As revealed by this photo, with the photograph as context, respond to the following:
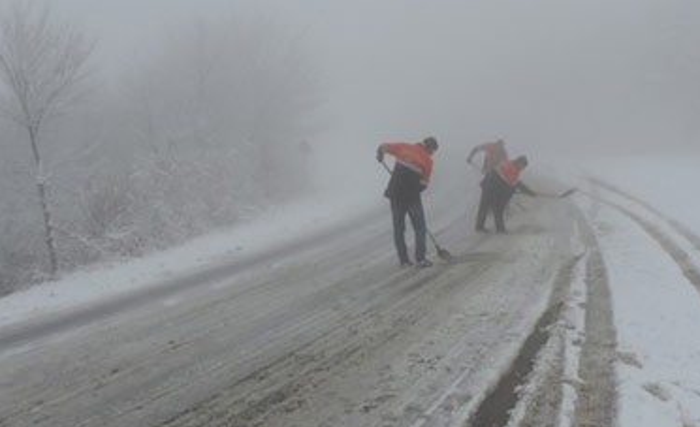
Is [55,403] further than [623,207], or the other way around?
[623,207]

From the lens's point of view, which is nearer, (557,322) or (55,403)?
(55,403)

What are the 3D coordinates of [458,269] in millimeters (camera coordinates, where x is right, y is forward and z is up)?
(1461, 8684, -762)

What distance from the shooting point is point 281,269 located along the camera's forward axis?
32.3ft

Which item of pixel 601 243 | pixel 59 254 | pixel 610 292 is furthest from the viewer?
pixel 59 254

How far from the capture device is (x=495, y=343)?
17.6 ft

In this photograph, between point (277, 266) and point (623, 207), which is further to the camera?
point (623, 207)

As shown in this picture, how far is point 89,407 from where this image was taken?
4.57 metres

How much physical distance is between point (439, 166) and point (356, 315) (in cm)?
2737

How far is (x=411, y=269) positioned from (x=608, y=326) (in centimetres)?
363

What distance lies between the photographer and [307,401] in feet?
14.2

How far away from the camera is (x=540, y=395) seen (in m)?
4.17

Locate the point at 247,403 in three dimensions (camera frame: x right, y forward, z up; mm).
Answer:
(-673, 4398, -1268)

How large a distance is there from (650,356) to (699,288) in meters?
2.68

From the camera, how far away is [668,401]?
157 inches

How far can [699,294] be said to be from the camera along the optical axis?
669 cm

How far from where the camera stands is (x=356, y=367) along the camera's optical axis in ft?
16.3

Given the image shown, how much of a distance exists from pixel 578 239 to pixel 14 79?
1189cm

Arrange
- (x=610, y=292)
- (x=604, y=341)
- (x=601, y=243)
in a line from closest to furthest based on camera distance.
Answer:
(x=604, y=341) < (x=610, y=292) < (x=601, y=243)

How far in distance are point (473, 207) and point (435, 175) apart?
11.0 m

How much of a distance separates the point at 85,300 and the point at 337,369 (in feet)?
16.8

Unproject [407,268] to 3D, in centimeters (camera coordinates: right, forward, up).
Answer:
(82, 915, -77)

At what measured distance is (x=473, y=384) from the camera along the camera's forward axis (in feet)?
14.6
